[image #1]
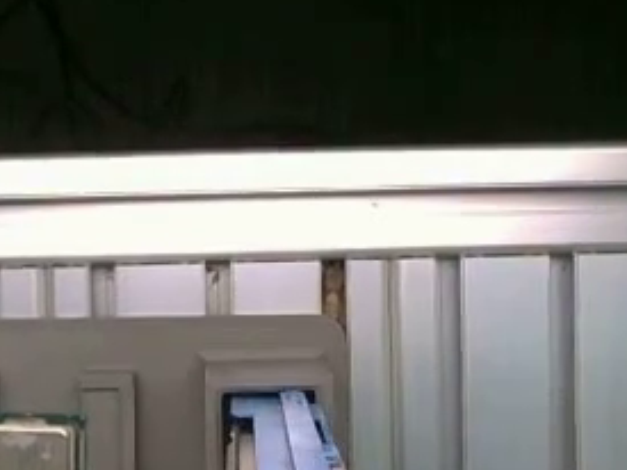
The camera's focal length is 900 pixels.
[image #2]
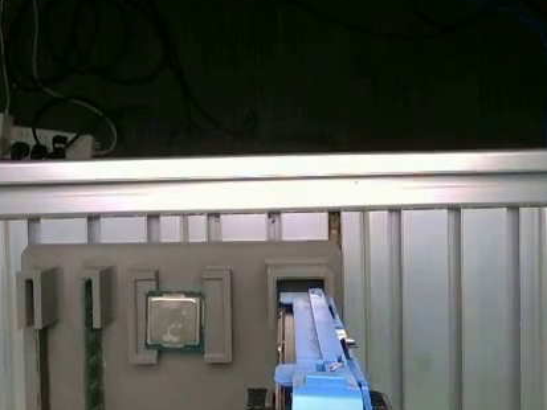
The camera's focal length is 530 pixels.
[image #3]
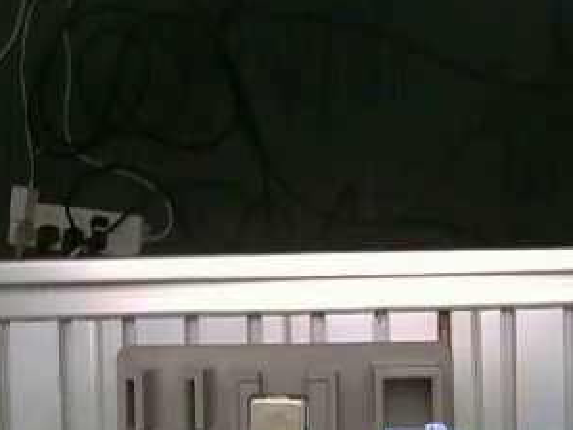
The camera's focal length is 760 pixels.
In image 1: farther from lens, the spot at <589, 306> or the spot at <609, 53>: the spot at <609, 53>
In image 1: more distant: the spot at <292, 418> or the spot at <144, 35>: the spot at <144, 35>
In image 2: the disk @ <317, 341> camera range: 0.175 meters
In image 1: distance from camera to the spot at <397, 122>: 1.157 meters
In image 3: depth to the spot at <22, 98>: 1.422 meters
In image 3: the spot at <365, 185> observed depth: 1.324 meters
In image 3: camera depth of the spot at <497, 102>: 1.309 meters
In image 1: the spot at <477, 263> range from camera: 0.320 meters
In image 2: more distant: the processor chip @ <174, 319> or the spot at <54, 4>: the spot at <54, 4>
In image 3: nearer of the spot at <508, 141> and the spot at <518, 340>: the spot at <518, 340>
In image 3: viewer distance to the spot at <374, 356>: 0.459 meters
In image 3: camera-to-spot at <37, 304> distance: 0.500 meters
